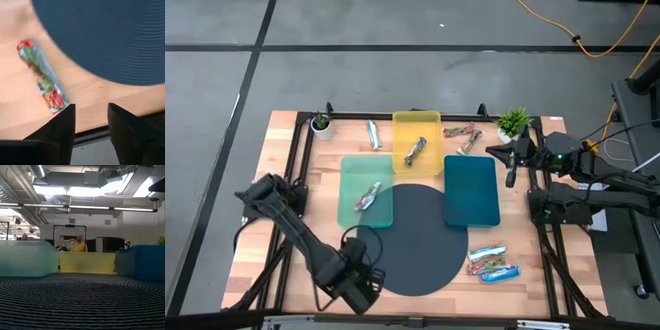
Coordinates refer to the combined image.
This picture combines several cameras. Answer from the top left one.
The dark round mat at (131, 36) lies at roughly 246 mm from the camera.
Relative to the camera, the spot at pixel (62, 129) sits at a depth of 66 mm.
The camera is separated from the spot at pixel (151, 117) by 283 mm.
Between the dark round mat at (131, 36) and the spot at pixel (151, 117), the distance is 152 mm.
